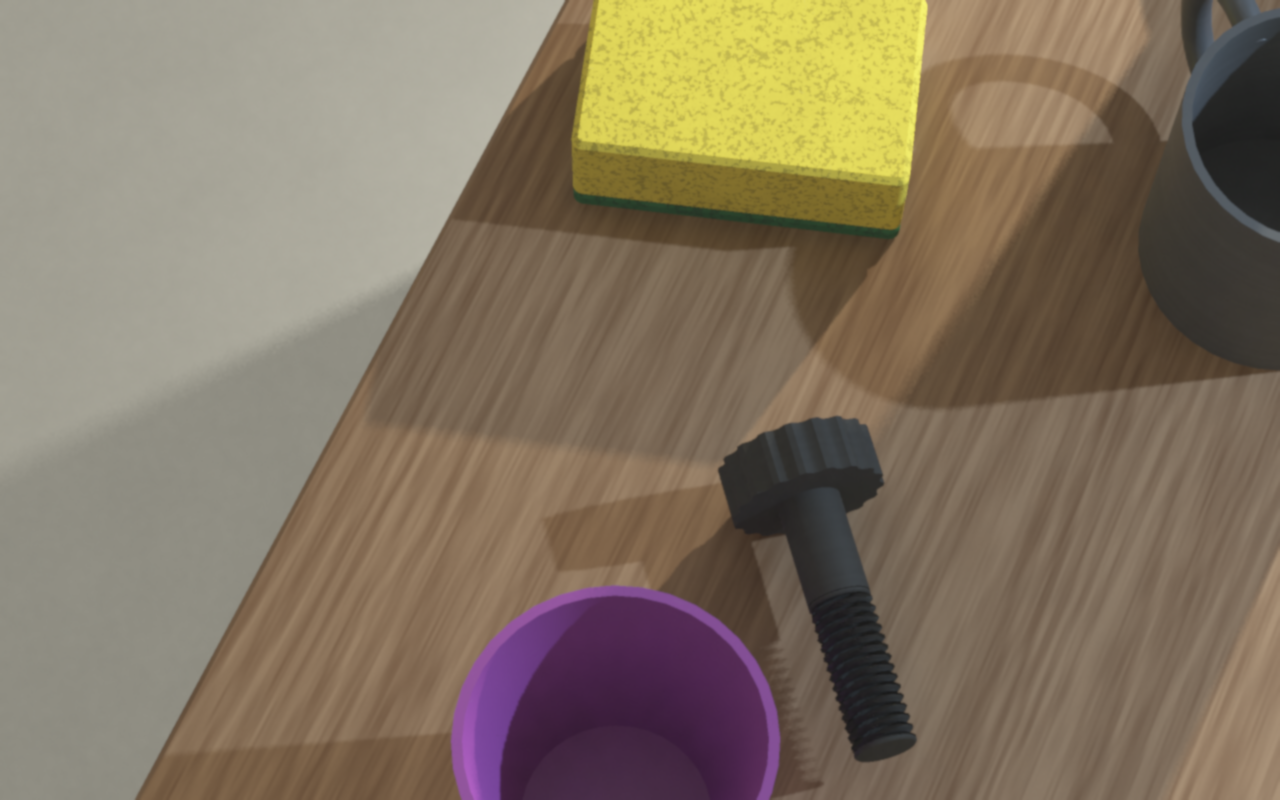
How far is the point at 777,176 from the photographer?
928 mm

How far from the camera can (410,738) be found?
0.889 m

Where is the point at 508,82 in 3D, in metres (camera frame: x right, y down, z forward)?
(-0.088, -0.213, 1.983)

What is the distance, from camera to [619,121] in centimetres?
93.0

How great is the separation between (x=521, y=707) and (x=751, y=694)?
0.073 m

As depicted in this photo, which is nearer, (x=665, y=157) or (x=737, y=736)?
(x=737, y=736)

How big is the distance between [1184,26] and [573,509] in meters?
0.252

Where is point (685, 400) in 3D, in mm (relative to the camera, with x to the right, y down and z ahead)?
(14, 0, 935)

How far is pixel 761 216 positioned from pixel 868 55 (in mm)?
62

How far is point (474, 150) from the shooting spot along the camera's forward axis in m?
1.961

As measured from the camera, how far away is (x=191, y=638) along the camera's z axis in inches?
71.70

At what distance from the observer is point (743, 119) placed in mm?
931

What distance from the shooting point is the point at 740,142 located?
928 mm

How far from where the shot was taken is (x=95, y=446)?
1873 mm

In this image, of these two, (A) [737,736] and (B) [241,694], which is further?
(B) [241,694]

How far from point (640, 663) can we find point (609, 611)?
0.099ft

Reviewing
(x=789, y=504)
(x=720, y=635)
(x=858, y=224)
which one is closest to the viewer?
(x=720, y=635)
